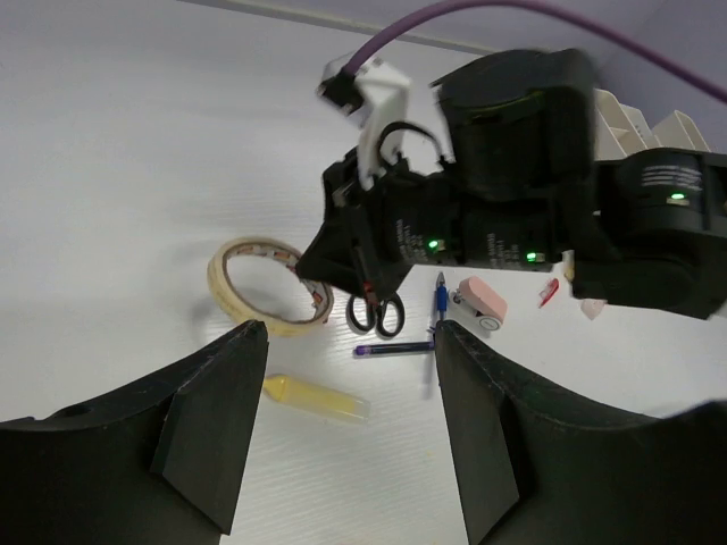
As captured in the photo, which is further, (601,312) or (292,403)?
(601,312)

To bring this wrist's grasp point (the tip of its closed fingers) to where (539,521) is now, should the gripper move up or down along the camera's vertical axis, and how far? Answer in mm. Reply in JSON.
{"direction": "down", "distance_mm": 20}

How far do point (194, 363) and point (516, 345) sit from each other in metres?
0.443

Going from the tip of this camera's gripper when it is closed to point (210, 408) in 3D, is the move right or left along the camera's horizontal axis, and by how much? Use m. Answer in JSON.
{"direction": "left", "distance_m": 0.029}

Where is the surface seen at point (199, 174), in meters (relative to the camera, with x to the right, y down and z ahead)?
(-0.161, -0.101, 0.426)

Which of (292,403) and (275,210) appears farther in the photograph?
(275,210)

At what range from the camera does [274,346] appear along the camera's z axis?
38.4 cm

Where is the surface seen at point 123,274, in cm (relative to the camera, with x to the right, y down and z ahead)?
(-19.8, -0.4, 36.0)

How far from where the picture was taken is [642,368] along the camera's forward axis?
556 millimetres

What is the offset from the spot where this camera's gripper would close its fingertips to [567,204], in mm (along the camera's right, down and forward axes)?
(104, -52, 66)

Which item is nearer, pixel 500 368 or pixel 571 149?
pixel 500 368

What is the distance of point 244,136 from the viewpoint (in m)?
0.467

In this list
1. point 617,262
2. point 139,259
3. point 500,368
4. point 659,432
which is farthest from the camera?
point 139,259

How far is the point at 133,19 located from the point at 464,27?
503 millimetres

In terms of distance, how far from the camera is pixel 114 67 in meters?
0.440

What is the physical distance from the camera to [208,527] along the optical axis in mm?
96

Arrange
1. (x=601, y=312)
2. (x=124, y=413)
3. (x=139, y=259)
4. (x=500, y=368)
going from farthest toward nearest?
(x=601, y=312) → (x=139, y=259) → (x=500, y=368) → (x=124, y=413)

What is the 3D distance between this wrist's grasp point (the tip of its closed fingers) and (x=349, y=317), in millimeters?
273

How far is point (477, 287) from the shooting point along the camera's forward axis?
1.485 ft

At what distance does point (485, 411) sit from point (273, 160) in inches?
16.88

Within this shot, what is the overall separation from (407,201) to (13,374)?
0.962ft

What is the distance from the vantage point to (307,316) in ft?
1.339

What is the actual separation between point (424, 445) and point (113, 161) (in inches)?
14.96

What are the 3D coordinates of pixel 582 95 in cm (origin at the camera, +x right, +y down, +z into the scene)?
(9.0, -7.6, 18.4)

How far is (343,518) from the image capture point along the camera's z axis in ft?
1.141

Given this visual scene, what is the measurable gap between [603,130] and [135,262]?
0.512 meters

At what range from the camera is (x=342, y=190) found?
27.5 centimetres
